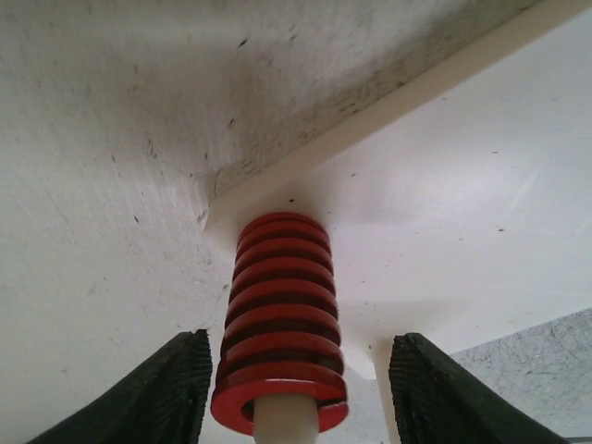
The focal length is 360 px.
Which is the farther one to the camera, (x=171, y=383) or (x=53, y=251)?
(x=53, y=251)

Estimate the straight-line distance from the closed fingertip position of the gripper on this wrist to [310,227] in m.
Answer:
0.03

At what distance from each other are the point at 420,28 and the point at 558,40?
3.0 centimetres

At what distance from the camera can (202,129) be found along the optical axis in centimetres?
10.4

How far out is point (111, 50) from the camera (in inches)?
3.54

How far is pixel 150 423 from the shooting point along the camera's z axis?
0.204 ft

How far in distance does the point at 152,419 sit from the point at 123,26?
8.8 cm

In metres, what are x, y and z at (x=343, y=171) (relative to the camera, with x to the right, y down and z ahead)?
(0.011, -0.015, 0.099)

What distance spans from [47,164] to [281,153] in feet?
0.24

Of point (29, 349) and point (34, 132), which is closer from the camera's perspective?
point (34, 132)

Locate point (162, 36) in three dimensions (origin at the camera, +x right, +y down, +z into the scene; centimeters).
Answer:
(-3.4, -4.7, 8.8)

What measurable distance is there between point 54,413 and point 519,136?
285mm

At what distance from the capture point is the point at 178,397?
74 millimetres

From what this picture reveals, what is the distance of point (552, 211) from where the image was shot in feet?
0.37

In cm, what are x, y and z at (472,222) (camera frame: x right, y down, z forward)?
(5.4, -0.1, 11.4)

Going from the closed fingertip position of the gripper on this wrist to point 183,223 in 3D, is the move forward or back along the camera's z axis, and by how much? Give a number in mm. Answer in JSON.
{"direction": "forward", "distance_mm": 32}

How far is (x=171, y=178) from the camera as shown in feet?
0.38

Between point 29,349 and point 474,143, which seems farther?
point 29,349

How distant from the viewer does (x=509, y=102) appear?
0.09 meters

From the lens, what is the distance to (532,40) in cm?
8.0

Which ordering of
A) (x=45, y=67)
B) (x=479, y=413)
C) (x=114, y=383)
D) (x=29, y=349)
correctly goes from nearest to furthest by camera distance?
(x=479, y=413), (x=45, y=67), (x=29, y=349), (x=114, y=383)

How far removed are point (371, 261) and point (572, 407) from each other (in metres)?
0.23

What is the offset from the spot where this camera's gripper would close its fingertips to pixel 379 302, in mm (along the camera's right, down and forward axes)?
(29, -4, 43)

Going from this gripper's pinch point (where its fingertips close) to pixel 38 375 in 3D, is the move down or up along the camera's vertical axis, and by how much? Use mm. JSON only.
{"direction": "down", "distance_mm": 46}

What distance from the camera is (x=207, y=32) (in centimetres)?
8.8

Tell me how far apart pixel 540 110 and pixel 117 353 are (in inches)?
7.95

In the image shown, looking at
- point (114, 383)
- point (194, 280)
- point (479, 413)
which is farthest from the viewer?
point (114, 383)
